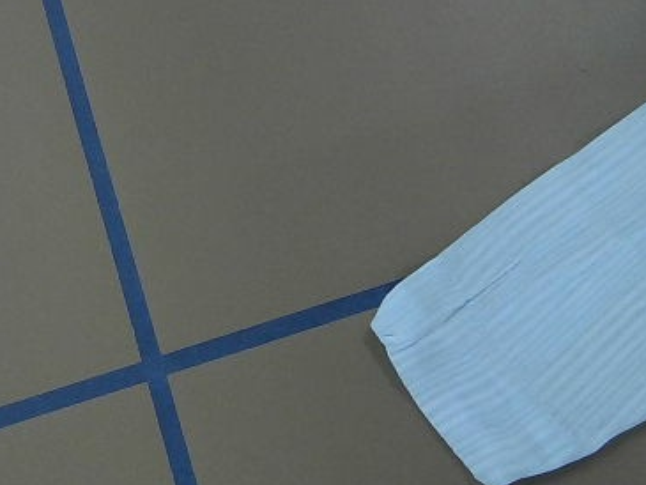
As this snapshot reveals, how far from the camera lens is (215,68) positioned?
440mm

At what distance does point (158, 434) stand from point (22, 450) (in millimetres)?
66

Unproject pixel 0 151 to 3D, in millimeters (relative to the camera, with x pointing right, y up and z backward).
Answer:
(-172, 49, -424)

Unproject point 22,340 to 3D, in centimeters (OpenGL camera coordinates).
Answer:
(-15.0, -4.9, -40.1)

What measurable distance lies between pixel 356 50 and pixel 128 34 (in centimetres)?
12.6

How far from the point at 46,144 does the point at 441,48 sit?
0.217m

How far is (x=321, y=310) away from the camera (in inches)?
16.20

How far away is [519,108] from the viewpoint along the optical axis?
1.445ft

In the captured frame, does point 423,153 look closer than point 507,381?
No

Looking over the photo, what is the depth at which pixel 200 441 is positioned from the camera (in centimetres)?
39.4

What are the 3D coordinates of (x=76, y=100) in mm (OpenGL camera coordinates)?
(-133, 77, -433)

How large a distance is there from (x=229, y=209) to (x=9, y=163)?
120 mm

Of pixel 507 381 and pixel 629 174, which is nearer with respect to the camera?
pixel 507 381

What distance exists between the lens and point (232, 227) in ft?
1.377

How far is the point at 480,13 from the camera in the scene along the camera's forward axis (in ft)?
1.486

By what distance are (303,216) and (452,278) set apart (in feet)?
0.261

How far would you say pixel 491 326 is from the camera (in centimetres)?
41.0

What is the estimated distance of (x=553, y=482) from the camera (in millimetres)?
397

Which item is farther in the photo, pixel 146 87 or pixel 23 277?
pixel 146 87

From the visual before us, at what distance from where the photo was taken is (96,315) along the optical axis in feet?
1.331

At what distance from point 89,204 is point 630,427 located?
0.932ft
